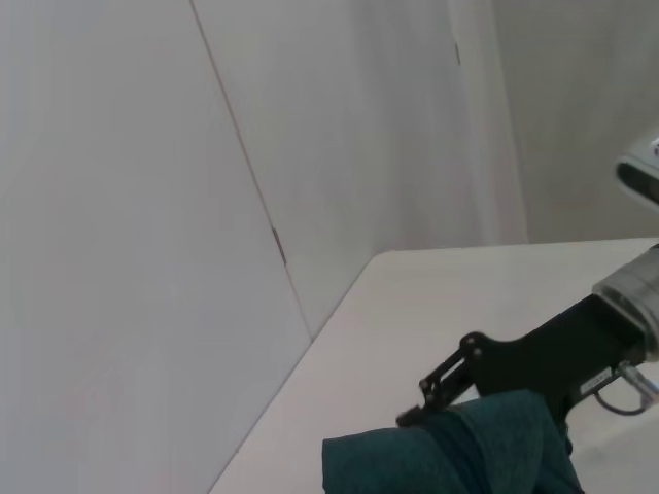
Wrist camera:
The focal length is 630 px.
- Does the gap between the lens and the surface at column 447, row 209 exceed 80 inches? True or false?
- false
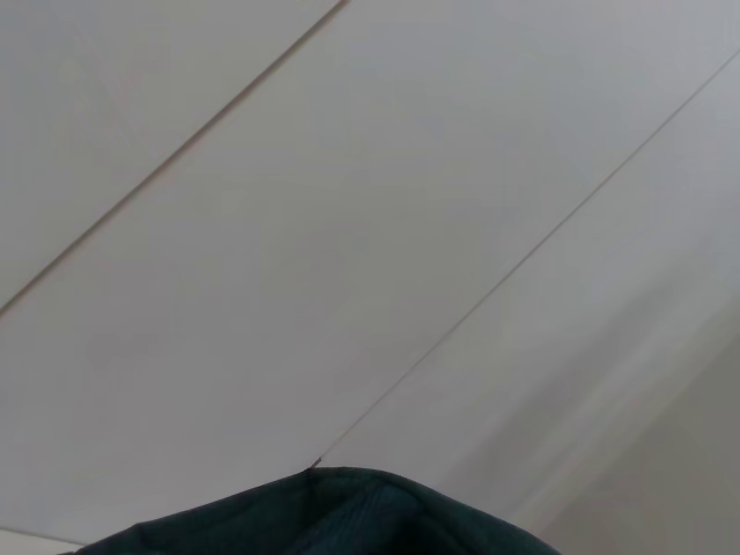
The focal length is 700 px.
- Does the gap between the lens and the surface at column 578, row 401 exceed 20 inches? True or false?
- true
